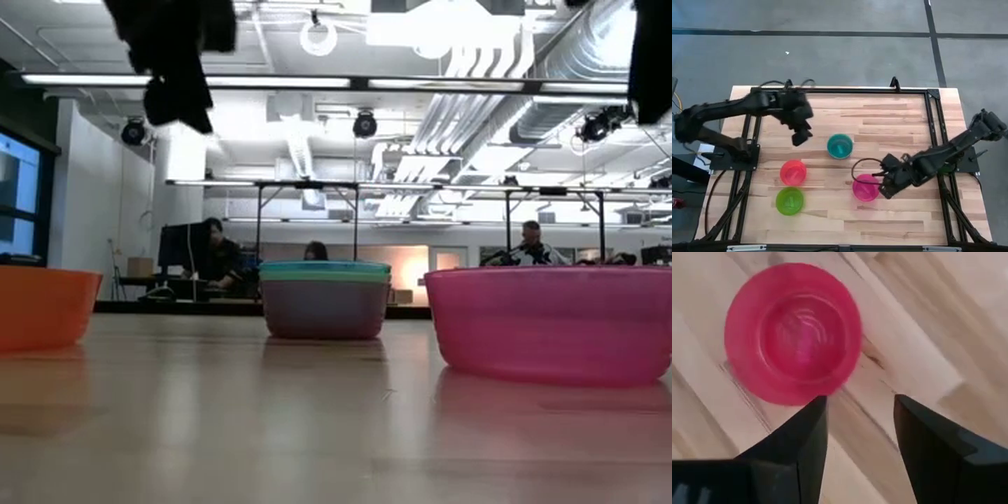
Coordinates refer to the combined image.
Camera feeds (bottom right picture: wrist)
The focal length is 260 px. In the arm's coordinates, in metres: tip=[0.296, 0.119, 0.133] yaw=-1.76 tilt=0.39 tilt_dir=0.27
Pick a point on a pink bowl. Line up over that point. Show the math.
Pink bowl: pixel (793, 333)
Going straight down, the gripper lands at: (876, 378)
Error right in the picture ≈ -0.082 m
Error up in the picture ≈ 0.044 m
Picture right, in the arm's axes = (cos(yaw), sin(yaw)) = (cos(-1.76), sin(-1.76)) = (-0.188, -0.982)
Picture up, in the arm's axes = (-sin(yaw), cos(yaw)) = (0.982, -0.188)
Move = error right × picture right + error up × picture up = -0.082 × (-0.188, -0.982) + 0.044 × (0.982, -0.188) = (0.059, 0.072) m
Goal = tip + move = (0.296, 0.119) + (0.059, 0.072) = (0.355, 0.191) m
Length of the move = √(0.059² + 0.072²) = 0.093 m
Lined up to begin with (within 0.02 m)? 0.093 ≥ 0.02, so no
